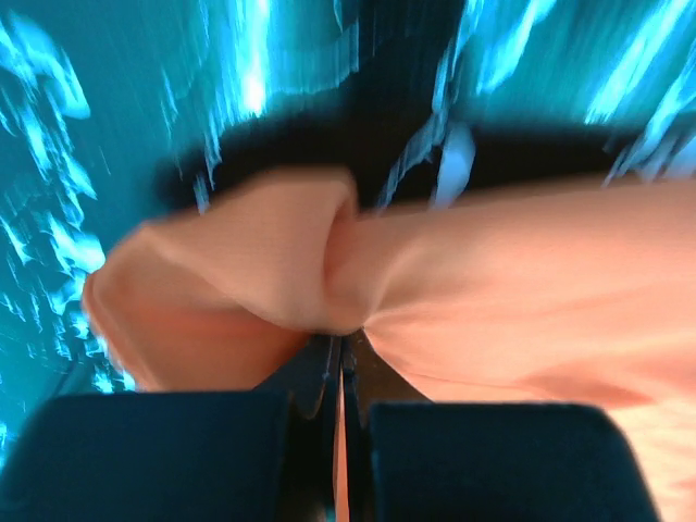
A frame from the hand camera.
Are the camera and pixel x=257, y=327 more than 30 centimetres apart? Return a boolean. False
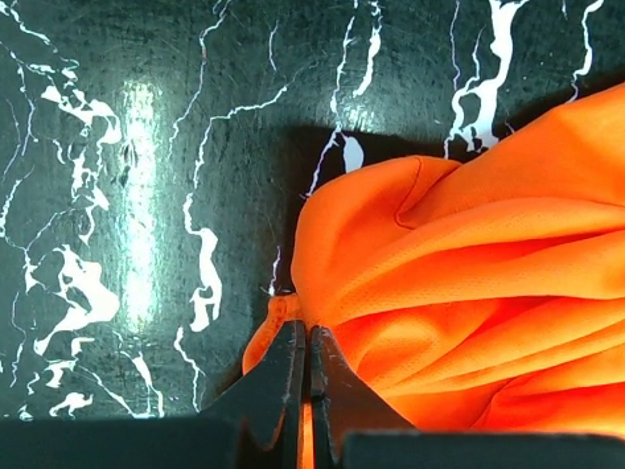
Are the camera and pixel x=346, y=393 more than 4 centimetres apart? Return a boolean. True
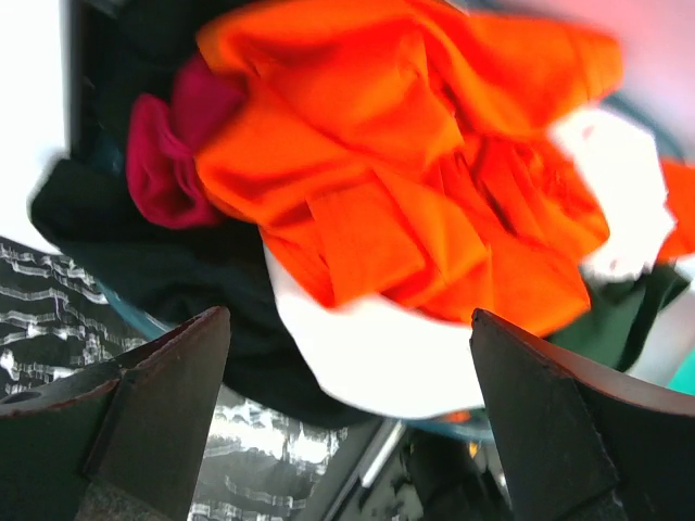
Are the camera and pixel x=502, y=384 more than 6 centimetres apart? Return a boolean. True
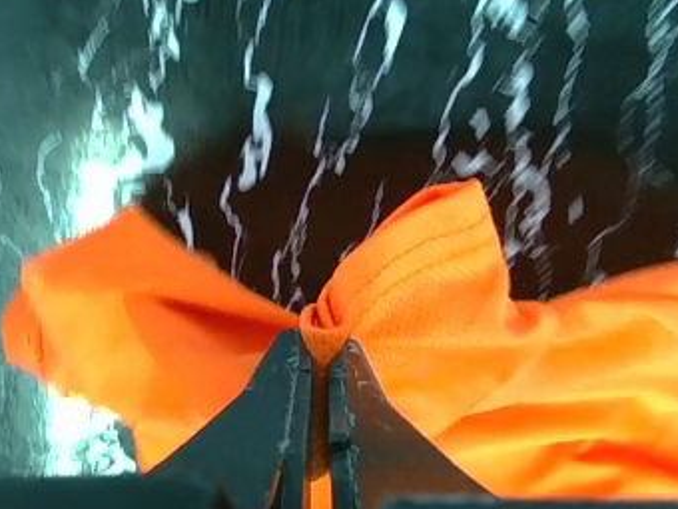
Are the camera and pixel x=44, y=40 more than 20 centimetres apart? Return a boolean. True
